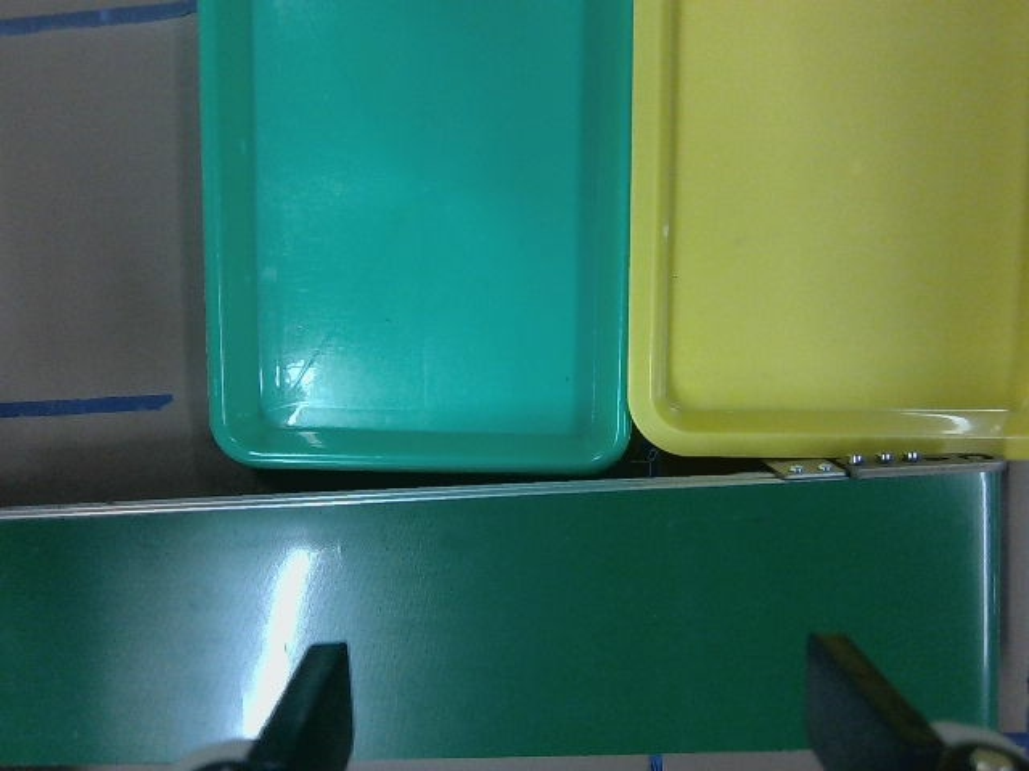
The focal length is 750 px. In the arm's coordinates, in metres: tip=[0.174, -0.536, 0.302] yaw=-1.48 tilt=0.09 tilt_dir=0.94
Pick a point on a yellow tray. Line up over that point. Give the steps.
Yellow tray: pixel (836, 211)
Spot straight below the gripper: (572, 458)
Error right in the image ≈ 0.158 m
Error up in the image ≈ 0.141 m
Image right, in the arm's axes = (cos(yaw), sin(yaw)) = (cos(-1.48), sin(-1.48)) = (0.091, -0.996)
Image up, in the arm's axes = (-sin(yaw), cos(yaw)) = (0.996, 0.091)
Move = error right * image right + error up * image up = 0.158 * (0.091, -0.996) + 0.141 * (0.996, 0.091) = (0.155, -0.145) m
Target = tip + move = (0.174, -0.536) + (0.155, -0.145) = (0.329, -0.681) m
Distance to move = sqrt(0.155^2 + (-0.145)^2) = 0.212 m
Lined up before the move (within 0.02 m)? 0.212 >= 0.02, so no
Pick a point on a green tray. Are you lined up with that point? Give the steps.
Green tray: pixel (420, 241)
Spot straight below the gripper: (572, 458)
Error right in the image ≈ -0.089 m
Error up in the image ≈ 0.132 m
Image right, in the arm's axes = (cos(yaw), sin(yaw)) = (cos(-1.48), sin(-1.48)) = (0.091, -0.996)
Image up, in the arm's axes = (-sin(yaw), cos(yaw)) = (0.996, 0.091)
Move = error right * image right + error up * image up = -0.089 * (0.091, -0.996) + 0.132 * (0.996, 0.091) = (0.123, 0.101) m
Target = tip + move = (0.174, -0.536) + (0.123, 0.101) = (0.297, -0.435) m
Distance to move = sqrt(0.123^2 + 0.101^2) = 0.159 m
Lined up (within 0.02 m)? 0.159 >= 0.02, so no
